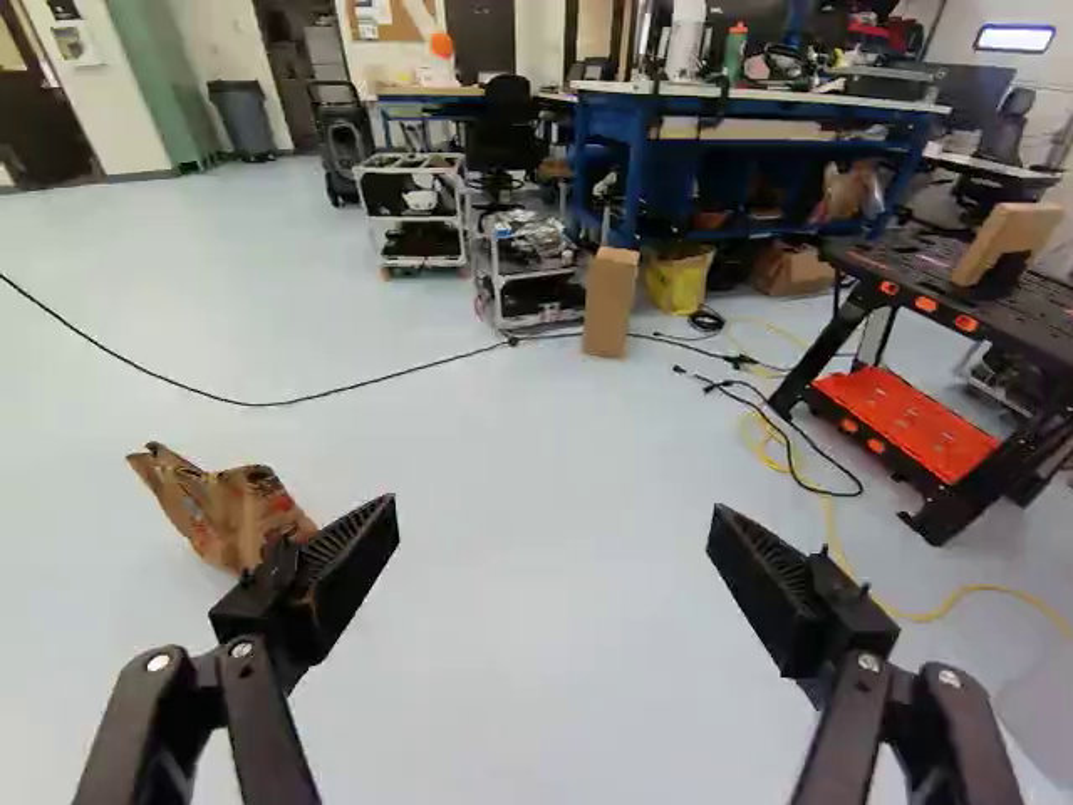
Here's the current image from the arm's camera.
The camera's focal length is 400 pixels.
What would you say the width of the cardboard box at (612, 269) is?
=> 21 cm
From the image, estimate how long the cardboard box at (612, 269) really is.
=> 48 cm
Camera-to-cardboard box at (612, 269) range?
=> 170 cm
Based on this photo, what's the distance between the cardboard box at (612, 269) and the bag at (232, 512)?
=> 154 cm
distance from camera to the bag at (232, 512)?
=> 101 cm
